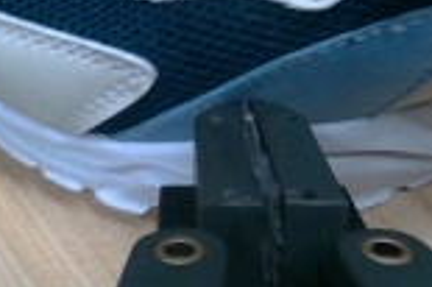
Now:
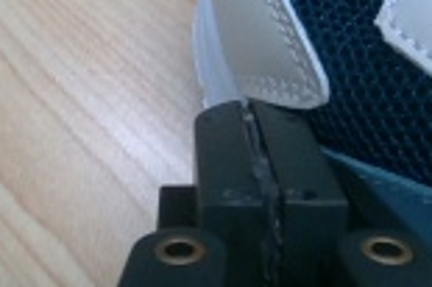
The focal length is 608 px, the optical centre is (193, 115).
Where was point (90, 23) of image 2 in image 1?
out of view
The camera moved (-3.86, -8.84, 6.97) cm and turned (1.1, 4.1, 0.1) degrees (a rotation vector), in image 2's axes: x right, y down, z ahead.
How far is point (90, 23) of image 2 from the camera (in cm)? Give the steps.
In image 1: out of view, so can't triangulate
Estimated depth ≈ 15.9 cm
